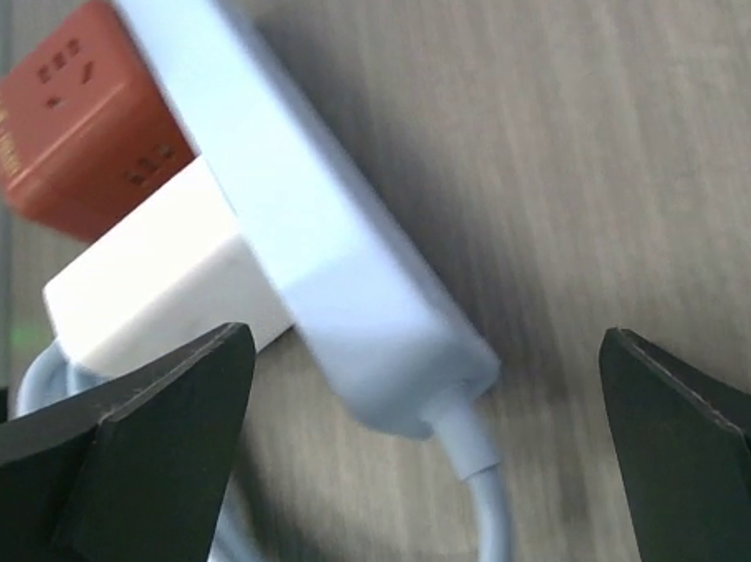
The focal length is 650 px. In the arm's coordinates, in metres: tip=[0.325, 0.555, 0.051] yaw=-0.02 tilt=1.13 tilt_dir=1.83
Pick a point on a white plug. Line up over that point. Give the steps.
White plug: pixel (174, 271)
Spot straight below the gripper: (423, 340)
Error right in the image ≈ -0.056 m
Error up in the image ≈ 0.017 m
Image right, in the arm's axes = (cos(yaw), sin(yaw)) = (cos(-0.02), sin(-0.02)) = (1.000, -0.020)
Image up, in the arm's axes = (-sin(yaw), cos(yaw)) = (0.020, 1.000)
Move = error right × image right + error up × image up = -0.056 × (1.000, -0.020) + 0.017 × (0.020, 1.000) = (-0.056, 0.018) m
New position = tip + move = (0.325, 0.555) + (-0.056, 0.018) = (0.269, 0.573) m
Distance to move = √((-0.056)² + 0.018²) = 0.059 m
Lined up before moving (within 0.02 m)? 0.059 ≥ 0.02, so no
